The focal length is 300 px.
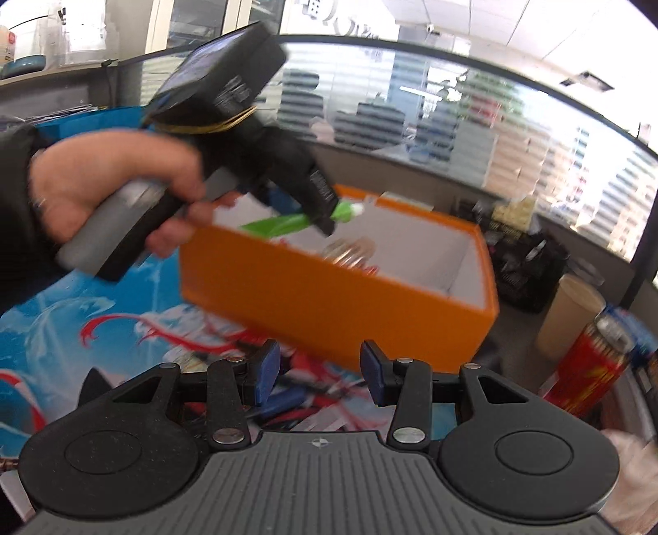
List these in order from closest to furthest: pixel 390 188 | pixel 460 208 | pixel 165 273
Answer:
pixel 165 273, pixel 460 208, pixel 390 188

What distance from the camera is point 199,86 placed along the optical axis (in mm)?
129

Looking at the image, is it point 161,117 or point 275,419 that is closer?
point 161,117

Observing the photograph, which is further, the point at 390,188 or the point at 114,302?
the point at 390,188

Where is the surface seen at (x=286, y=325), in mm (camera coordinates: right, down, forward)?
(-26, 45, 263)

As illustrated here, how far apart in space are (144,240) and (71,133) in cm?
43.8

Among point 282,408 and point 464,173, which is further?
point 464,173

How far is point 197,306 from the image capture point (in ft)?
0.999

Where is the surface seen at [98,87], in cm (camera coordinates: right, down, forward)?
(-82.4, -70.0, 77.1)

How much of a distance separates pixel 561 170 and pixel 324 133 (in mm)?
435

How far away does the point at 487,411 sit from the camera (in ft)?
0.198

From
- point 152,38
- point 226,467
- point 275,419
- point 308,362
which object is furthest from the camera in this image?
point 152,38

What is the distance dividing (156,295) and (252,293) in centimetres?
13.4

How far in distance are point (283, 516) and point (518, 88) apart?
56.1 cm

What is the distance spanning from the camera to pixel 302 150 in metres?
0.178

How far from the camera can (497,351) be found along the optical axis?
1.010 feet

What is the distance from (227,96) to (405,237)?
297mm

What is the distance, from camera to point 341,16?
84.91 inches

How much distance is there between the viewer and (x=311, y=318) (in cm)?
24.9

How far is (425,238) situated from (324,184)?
22.0cm

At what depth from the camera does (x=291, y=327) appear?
26.2 cm

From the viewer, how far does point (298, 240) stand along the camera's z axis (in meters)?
0.445

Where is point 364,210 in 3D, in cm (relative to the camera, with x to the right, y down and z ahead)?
(6.1, -8.1, 39.0)
